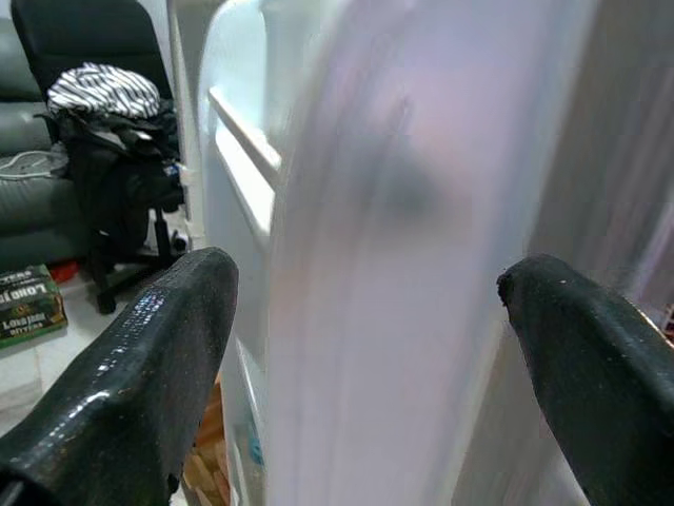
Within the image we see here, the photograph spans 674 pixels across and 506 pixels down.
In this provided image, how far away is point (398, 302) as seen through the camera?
0.136 meters

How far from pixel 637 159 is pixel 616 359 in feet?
0.241

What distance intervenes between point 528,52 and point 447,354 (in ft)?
0.326

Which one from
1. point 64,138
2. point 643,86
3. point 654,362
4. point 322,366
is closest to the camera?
point 654,362

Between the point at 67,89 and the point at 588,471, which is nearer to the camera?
the point at 588,471

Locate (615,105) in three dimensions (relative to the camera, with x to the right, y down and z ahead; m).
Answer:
(0.075, -0.038, 0.115)

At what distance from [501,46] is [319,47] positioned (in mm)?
48

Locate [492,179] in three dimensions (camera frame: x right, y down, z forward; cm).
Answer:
(4.6, -2.0, 12.6)

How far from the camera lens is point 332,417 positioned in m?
0.169

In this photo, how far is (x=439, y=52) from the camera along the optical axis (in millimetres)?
107

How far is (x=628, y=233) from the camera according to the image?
0.390 ft

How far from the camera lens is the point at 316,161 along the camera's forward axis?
118mm

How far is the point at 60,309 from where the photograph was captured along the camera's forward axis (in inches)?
51.21

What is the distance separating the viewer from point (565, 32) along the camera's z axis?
4.43 inches

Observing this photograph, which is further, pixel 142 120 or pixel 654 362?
pixel 142 120

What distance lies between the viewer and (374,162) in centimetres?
12.0

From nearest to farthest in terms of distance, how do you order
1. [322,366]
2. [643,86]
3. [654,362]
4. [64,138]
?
[654,362] → [643,86] → [322,366] → [64,138]

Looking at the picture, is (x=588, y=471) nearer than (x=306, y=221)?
Yes

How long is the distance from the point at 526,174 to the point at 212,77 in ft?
1.080

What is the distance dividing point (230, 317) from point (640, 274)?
112mm

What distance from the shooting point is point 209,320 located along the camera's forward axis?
0.082 m

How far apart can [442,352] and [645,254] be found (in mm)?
69

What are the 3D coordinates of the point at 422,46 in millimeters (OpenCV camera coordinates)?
(21, -50, 106)
